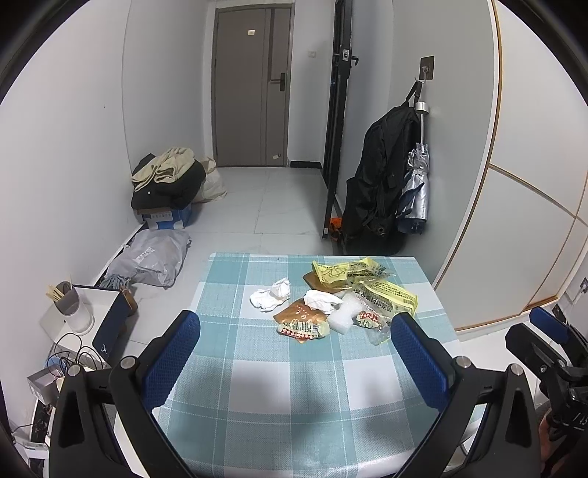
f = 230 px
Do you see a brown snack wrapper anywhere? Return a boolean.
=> True
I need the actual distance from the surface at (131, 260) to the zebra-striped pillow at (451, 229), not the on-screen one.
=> There isn't a zebra-striped pillow in this view.
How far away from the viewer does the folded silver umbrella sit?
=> 45.1 cm.
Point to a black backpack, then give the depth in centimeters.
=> (374, 184), 51.1 cm
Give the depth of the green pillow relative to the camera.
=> This photo doesn't show any green pillow.
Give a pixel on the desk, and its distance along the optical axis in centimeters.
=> (257, 386), 23.8 cm
